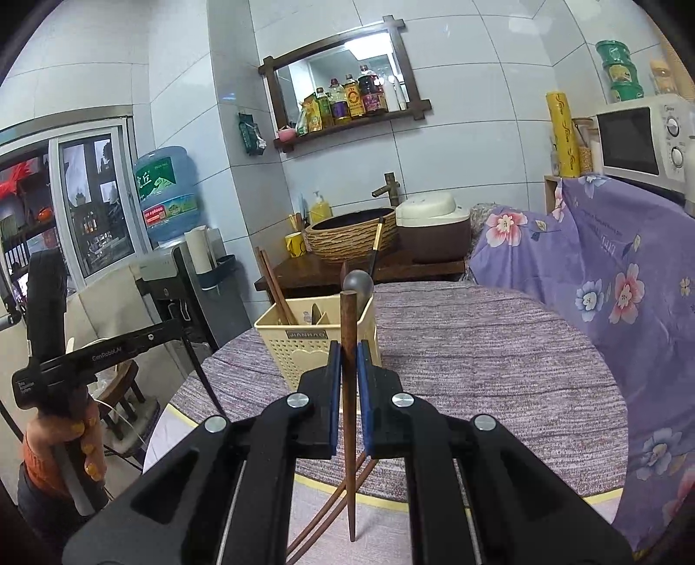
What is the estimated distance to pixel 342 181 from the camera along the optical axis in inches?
48.31

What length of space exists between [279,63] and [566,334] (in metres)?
1.548

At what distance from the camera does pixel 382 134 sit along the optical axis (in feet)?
3.544

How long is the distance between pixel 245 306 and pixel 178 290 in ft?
1.180

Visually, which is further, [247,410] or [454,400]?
[247,410]

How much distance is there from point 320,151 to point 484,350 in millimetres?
1158

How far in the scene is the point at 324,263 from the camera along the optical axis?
1.042 m

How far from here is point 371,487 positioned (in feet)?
0.739

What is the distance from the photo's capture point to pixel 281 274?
1.061 metres

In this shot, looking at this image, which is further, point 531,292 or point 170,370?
point 170,370

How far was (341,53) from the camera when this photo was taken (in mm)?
945

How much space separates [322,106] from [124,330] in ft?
4.350

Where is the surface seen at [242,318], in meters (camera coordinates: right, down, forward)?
(-0.495, 0.178, 1.177)

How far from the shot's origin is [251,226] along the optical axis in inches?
41.12

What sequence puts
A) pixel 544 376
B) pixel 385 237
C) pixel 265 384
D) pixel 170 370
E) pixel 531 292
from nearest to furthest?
1. pixel 544 376
2. pixel 265 384
3. pixel 531 292
4. pixel 385 237
5. pixel 170 370

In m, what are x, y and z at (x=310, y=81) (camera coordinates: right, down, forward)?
(-0.190, -1.000, 1.056)

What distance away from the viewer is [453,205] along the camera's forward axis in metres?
0.739

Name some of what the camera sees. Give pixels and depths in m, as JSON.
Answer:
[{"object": "holder", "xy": [313, 348], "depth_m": 0.300}, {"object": "brown wooden chopstick", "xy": [348, 317], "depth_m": 0.117}]
